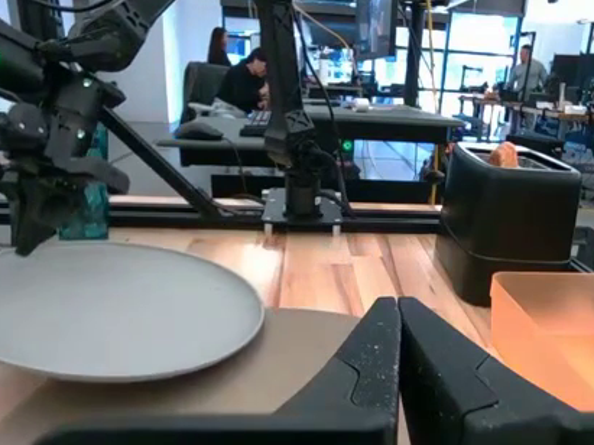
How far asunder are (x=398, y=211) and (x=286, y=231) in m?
0.204

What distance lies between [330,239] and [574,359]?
40.5 cm

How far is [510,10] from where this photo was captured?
5050 mm

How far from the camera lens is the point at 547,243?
49.7 cm

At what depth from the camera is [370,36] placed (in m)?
1.217

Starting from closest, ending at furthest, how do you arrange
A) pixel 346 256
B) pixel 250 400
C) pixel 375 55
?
pixel 250 400
pixel 346 256
pixel 375 55

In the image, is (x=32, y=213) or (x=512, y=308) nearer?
(x=512, y=308)

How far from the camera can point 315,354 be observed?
0.428 metres

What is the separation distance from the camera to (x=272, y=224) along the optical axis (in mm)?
756

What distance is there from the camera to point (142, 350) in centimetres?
43.2

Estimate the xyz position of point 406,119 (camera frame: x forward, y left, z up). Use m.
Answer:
(1.187, -0.287, 0.268)

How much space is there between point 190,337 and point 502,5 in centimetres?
582.5

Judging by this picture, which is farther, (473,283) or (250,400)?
(473,283)

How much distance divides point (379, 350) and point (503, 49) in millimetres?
5793

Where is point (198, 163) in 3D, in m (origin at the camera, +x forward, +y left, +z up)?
(1.205, 0.240, 0.145)

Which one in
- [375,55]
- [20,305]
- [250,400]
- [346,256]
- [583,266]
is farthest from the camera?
[375,55]

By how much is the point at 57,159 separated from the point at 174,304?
190mm

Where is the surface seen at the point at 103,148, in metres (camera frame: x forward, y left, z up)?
(0.679, 0.263, 0.102)

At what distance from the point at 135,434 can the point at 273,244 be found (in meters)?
0.674

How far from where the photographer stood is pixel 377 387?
0.201ft

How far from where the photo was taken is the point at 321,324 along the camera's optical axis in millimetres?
479

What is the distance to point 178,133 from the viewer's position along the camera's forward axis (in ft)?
3.861

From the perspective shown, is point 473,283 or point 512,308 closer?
point 512,308
